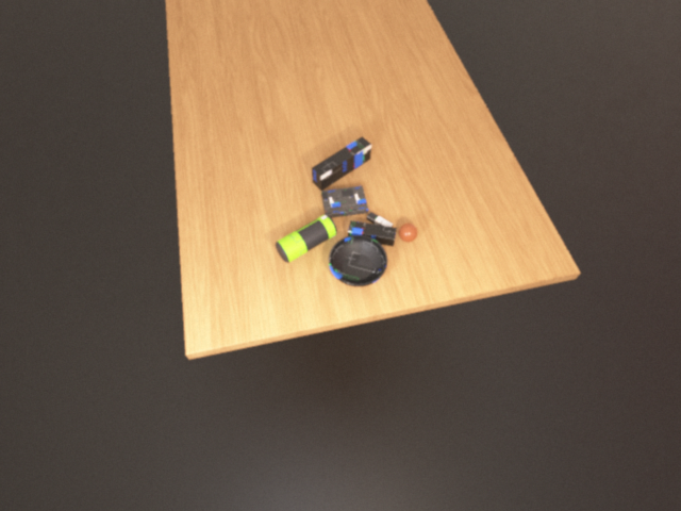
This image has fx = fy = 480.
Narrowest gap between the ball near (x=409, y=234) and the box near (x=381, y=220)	21 millimeters
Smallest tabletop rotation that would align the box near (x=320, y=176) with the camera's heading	49°
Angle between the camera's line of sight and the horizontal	58°
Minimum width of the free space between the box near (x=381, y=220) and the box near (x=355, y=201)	8 millimeters
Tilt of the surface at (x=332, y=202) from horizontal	0°
